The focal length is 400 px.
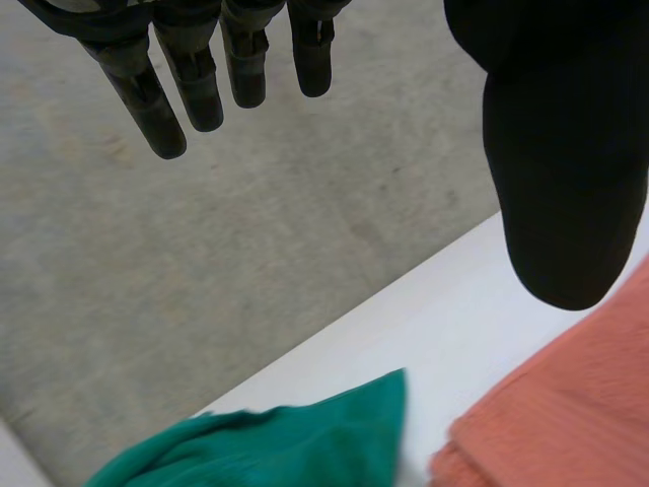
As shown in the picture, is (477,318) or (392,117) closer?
(477,318)

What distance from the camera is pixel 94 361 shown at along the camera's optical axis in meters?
0.585

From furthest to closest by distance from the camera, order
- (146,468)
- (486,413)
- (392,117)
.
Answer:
(392,117) > (146,468) > (486,413)

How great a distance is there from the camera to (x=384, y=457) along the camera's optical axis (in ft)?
0.918

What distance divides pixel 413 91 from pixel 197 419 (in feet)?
2.051

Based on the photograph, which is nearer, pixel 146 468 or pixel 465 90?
pixel 146 468

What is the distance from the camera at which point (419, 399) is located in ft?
1.136

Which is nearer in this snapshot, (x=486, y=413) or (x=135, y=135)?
(x=486, y=413)

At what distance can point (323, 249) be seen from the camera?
2.215 feet

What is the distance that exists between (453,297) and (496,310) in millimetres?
88

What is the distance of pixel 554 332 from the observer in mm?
332

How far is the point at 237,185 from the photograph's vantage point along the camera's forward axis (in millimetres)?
636

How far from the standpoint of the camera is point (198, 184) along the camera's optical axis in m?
0.620

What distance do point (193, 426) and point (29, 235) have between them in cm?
39.8

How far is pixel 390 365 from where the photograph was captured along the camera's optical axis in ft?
1.401

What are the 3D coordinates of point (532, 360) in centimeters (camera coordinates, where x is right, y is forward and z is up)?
(15.9, 30.4, -8.7)

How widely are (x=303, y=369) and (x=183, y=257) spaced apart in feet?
0.831

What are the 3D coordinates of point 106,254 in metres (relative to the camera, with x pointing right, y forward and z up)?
(-0.324, 0.587, -0.011)

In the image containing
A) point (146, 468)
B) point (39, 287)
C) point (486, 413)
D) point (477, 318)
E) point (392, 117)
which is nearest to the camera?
point (486, 413)

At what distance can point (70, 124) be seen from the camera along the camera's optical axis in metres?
0.572

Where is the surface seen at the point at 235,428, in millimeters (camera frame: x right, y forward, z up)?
(-89, 392, -180)

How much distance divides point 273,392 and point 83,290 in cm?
31.6

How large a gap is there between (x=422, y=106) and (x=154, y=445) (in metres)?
0.657
